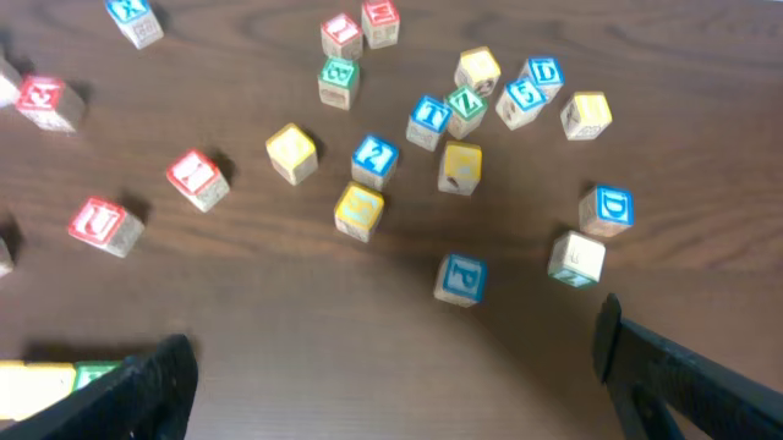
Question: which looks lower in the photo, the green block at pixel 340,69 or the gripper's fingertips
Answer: the gripper's fingertips

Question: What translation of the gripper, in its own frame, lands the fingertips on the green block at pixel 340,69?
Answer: 4.5 cm left, 4.5 cm up, 31.2 cm forward

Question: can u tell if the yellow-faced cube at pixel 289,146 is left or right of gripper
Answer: left

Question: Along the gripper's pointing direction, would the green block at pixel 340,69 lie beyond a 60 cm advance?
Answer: nope

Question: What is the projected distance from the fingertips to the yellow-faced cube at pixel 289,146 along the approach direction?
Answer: 25.0 cm

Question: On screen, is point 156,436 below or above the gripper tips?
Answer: below

